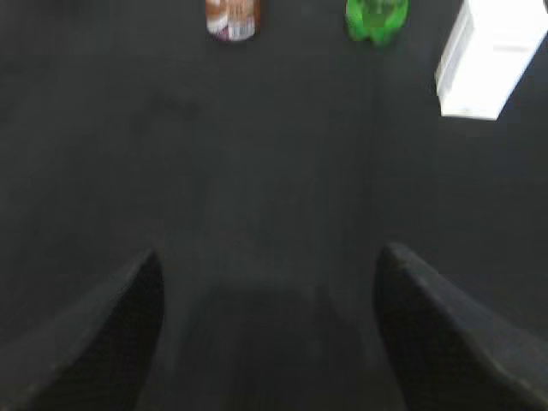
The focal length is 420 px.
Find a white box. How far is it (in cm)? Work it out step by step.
Position in the image: (492, 56)
Edges: (448, 40), (524, 71)
Size in the image = sqrt((524 - 448)^2 + (71 - 40)^2) = 82 px
Real size: about 6.3 cm
Distance from the camera = focal length * real size / size in the image = 420 * 6.3 / 82 = 32.3 cm
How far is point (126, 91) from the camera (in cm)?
37.3
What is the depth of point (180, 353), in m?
0.255
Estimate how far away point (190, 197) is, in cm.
31.4
